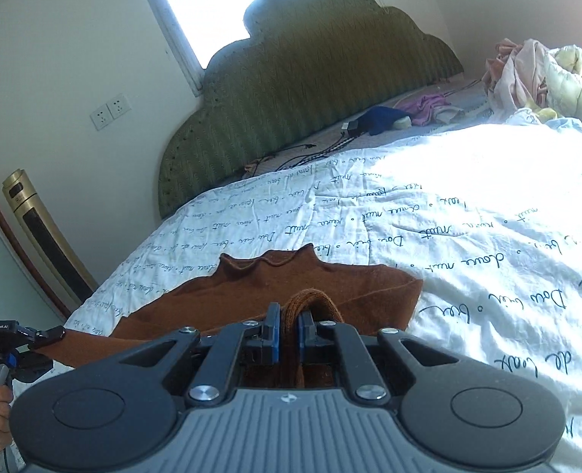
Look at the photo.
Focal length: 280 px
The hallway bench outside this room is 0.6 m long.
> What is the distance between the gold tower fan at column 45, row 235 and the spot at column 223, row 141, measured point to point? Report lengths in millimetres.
Roughly 834 millimetres.
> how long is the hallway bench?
0.6 m
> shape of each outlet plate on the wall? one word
Square
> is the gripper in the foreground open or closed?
Closed, pinching fabric
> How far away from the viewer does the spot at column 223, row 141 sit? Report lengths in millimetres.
Roughly 1141 millimetres.
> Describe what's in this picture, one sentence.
A black gripper in the foreground and another at the left edge hold a brown garment spread on a bed with a white, dark-patterned cover and a green headboard behind it.
